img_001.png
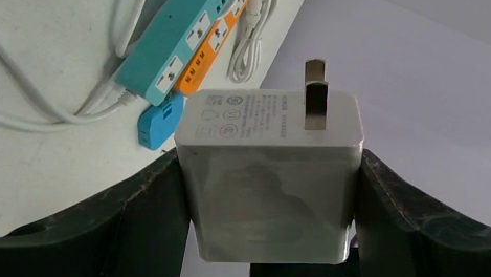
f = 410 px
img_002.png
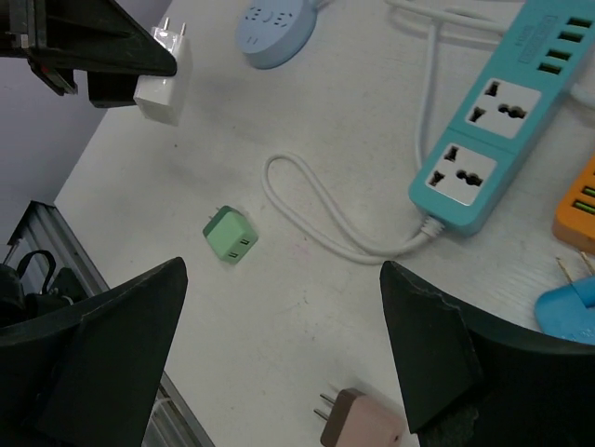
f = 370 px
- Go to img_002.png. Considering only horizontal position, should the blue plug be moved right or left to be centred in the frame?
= left
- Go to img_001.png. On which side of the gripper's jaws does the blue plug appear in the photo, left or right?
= left
